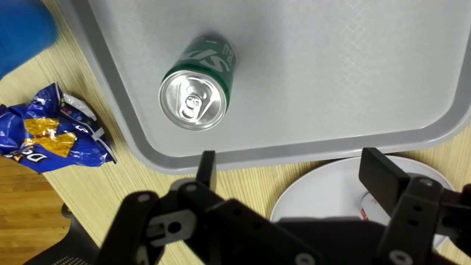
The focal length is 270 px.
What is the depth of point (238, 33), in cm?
28.4
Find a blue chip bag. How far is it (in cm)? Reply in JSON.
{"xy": [53, 138], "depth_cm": 30.2}
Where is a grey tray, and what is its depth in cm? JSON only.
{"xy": [352, 78], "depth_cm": 30.1}
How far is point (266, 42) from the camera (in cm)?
28.7
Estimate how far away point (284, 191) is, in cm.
37.6
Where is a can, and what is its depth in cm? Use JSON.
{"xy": [197, 82], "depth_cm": 20.4}
